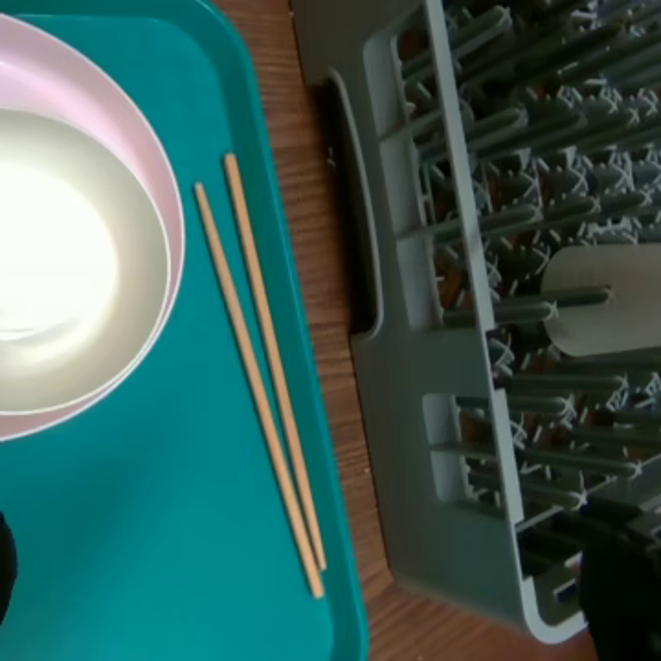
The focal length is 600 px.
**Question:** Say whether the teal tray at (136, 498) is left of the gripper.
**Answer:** Yep

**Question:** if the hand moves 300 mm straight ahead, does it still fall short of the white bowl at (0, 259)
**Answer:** Nope

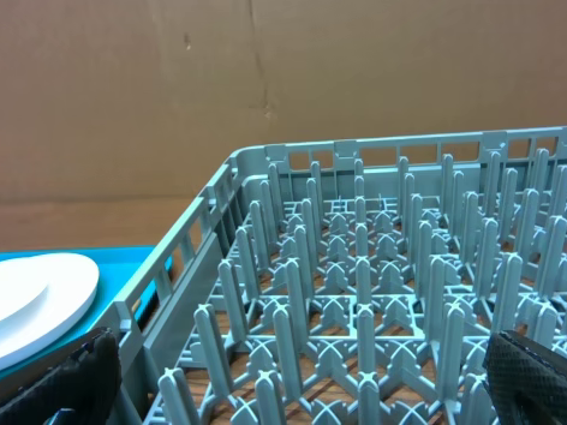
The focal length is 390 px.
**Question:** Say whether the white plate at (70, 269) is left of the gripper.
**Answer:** Yep

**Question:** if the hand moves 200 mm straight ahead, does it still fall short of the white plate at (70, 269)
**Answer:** Yep

